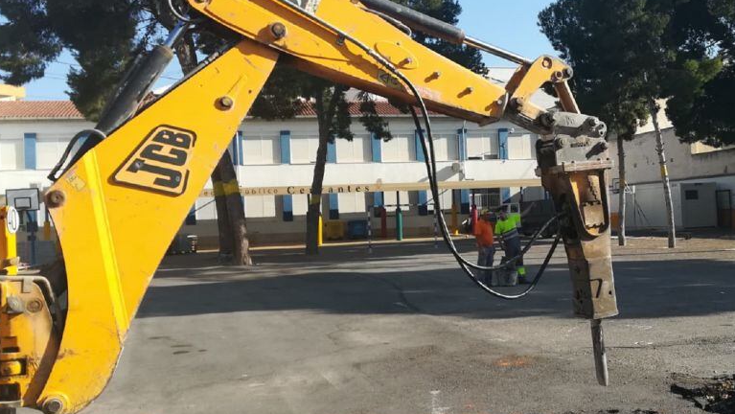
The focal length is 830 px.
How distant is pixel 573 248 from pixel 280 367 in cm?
450

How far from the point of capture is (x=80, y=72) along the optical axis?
2694 cm

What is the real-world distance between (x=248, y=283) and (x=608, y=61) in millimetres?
14671

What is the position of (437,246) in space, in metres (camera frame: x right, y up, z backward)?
(2.94, -1.67, -34.70)

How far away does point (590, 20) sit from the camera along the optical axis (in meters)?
28.4

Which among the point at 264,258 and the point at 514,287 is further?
the point at 264,258

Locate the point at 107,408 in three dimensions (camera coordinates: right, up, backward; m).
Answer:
(-2.49, -1.94, -8.16)

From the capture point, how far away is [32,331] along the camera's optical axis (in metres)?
4.97

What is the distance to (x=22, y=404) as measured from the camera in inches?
195

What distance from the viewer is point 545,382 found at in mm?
7940

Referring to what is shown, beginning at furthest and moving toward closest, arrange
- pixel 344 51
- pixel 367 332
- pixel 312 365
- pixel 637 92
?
pixel 637 92, pixel 367 332, pixel 312 365, pixel 344 51

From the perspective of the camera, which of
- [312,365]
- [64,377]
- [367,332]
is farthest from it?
[367,332]

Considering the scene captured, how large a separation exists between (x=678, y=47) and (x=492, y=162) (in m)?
15.2

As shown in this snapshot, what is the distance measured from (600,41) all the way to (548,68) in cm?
2250

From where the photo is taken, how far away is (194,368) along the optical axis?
10.0 m

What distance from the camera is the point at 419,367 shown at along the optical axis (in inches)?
360

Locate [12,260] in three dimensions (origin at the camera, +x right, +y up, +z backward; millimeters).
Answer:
(-2243, -336, -5396)

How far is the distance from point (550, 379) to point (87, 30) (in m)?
20.4

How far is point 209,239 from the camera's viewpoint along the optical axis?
43.9 meters

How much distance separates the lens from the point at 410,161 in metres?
45.3

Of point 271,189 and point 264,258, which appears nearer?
point 264,258

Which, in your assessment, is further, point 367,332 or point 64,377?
point 367,332

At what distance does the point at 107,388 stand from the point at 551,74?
584 centimetres
